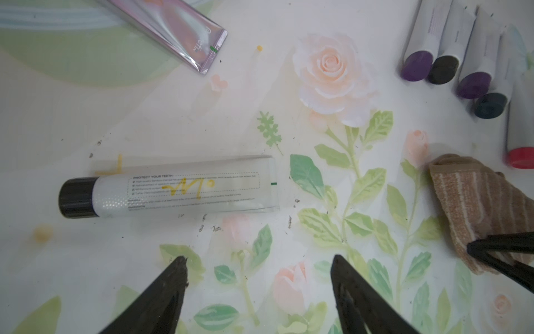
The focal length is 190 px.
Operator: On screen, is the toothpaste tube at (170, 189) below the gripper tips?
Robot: No.
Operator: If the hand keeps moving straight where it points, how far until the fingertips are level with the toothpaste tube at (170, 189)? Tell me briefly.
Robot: 5.7 cm or so.
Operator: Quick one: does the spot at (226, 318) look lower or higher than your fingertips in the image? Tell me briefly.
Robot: In the image, the spot at (226, 318) appears lower than the fingertips.
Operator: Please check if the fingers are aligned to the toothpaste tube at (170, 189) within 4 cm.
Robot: No
